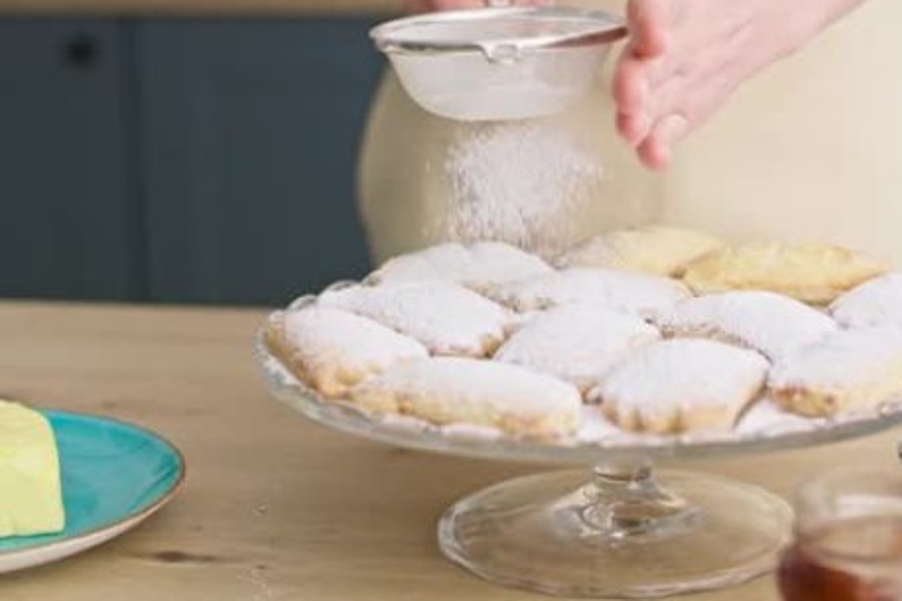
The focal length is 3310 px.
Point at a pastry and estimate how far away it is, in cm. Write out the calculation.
Location: (475, 397)
Endpoints: (355, 387), (579, 406)
Span in pixels = sqrt((579 - 355)^2 + (406 - 387)^2) = 225 px
Real span ≈ 9.4 cm
Distance = focal length * real span / span in pixels = 3310 * 9.4 / 225 = 138.3 cm
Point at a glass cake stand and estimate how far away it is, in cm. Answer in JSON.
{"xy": [615, 497], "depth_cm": 150.3}
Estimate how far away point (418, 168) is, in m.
2.031
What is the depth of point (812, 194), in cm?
196.4
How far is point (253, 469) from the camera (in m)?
1.568
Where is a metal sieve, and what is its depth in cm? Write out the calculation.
Location: (499, 58)
Endpoints: (392, 64), (625, 34)
Span in pixels = sqrt((625 - 392)^2 + (64 - 34)^2) = 235 px
Real span ≈ 11.3 cm
Distance = focal length * real span / span in pixels = 3310 * 11.3 / 235 = 159.2 cm
